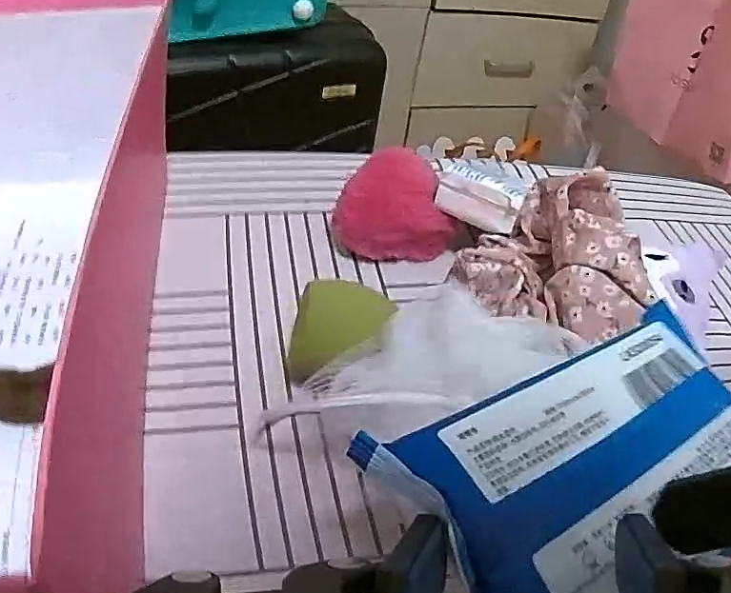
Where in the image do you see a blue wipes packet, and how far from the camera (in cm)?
[567,483], 16.2 cm

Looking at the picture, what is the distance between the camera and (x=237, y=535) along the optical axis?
225 millimetres

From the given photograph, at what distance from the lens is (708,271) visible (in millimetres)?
319

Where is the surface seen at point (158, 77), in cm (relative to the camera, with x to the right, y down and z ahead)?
(-9.1, -9.3, 28.7)

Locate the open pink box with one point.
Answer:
(110, 311)

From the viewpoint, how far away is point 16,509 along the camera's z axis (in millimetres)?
215

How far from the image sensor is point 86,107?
329 mm

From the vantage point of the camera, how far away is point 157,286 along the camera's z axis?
0.313 metres

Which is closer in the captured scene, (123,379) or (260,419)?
(123,379)

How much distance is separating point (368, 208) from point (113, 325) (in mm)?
159

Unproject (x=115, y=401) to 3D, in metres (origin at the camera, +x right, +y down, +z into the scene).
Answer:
(-0.072, 0.028, 0.193)

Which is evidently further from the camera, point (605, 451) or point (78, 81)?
point (78, 81)

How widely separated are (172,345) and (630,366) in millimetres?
182

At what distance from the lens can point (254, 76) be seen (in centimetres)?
85.1

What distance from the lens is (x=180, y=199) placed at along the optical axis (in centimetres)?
36.5

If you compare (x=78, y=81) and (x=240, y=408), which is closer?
(x=240, y=408)

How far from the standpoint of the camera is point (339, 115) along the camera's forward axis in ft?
3.067

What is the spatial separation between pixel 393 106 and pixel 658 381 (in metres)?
1.085

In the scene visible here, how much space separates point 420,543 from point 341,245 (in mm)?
231
